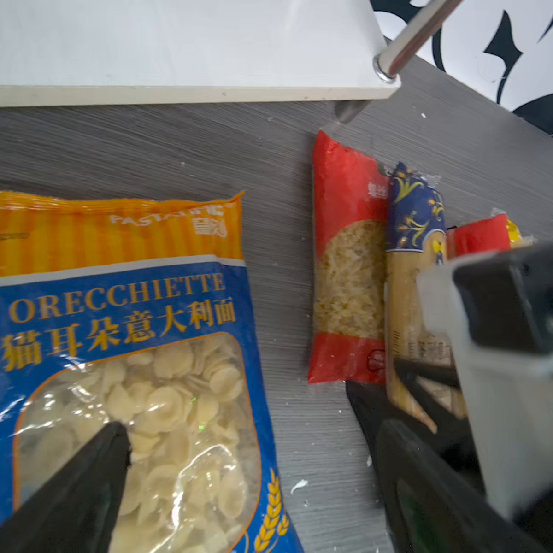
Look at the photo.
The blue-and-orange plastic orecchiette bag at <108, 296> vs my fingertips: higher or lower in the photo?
higher
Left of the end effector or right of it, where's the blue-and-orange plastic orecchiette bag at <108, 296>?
left
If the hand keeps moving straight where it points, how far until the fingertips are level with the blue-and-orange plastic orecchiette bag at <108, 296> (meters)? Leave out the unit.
0.084
